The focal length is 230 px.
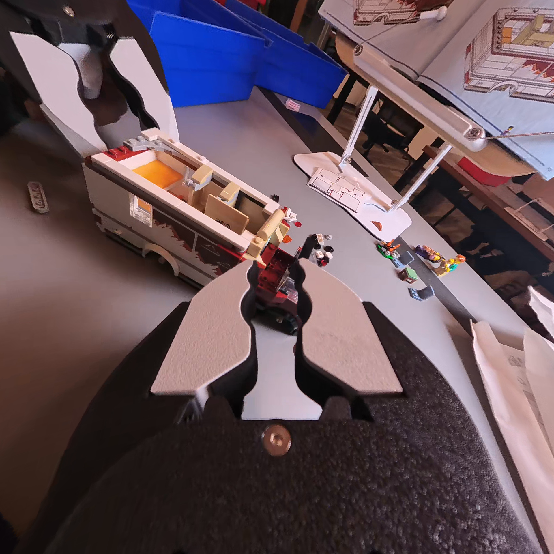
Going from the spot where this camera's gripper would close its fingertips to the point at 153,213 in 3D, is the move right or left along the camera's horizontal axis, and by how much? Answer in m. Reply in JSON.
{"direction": "left", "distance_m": 0.080}

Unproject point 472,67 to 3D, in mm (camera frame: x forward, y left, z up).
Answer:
(247, -208, 223)

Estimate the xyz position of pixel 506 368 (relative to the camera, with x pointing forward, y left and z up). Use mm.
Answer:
(253, -250, -100)

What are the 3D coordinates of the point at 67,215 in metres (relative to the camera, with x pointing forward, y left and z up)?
(0.182, 0.164, 0.048)

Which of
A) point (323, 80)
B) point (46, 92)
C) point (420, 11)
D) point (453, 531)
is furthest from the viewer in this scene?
point (323, 80)

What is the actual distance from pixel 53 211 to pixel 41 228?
2.0cm

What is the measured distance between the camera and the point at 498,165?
263mm

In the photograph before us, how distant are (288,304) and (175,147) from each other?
14.6 cm

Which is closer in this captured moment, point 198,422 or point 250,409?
point 198,422

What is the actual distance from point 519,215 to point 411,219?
47.37 inches

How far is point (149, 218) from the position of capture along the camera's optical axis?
155 millimetres

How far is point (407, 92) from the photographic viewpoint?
0.939ft

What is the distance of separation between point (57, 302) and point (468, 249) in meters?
2.47

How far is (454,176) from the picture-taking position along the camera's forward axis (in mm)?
1315

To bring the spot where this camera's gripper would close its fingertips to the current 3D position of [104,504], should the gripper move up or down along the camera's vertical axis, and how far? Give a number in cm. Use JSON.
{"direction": "down", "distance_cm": 4.9}

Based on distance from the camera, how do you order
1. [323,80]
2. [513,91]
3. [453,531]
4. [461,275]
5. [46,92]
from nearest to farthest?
[453,531]
[46,92]
[513,91]
[461,275]
[323,80]

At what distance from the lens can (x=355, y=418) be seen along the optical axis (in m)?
0.07

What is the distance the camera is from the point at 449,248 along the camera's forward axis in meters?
0.46

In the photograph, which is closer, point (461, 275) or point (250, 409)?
point (250, 409)

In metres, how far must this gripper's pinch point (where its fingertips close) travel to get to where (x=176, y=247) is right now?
0.07

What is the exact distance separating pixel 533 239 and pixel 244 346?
1.60 meters

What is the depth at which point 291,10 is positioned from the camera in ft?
9.24

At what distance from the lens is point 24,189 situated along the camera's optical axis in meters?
0.18

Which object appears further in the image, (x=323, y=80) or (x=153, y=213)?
(x=323, y=80)

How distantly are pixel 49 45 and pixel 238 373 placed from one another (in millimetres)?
238

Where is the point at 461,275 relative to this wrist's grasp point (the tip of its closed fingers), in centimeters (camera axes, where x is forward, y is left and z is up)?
(26.8, -32.8, -0.6)

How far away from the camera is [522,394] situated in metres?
0.24
